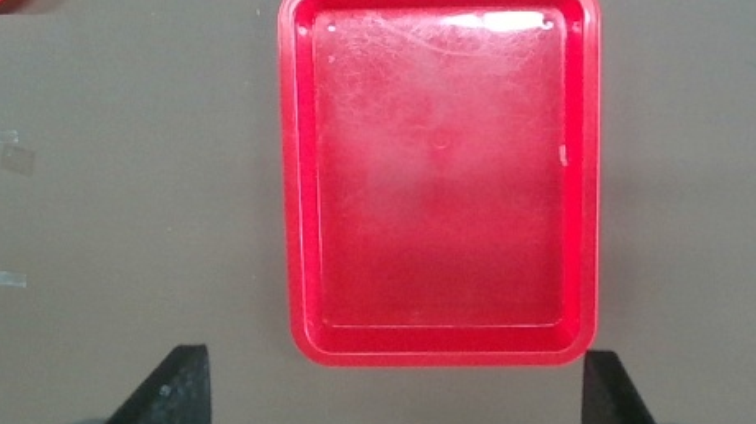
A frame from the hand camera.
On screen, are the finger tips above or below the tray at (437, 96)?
Below.
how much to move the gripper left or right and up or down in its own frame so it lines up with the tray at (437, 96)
0.9 cm right and 4.5 cm up.
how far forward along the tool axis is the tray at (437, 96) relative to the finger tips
40.1 cm.
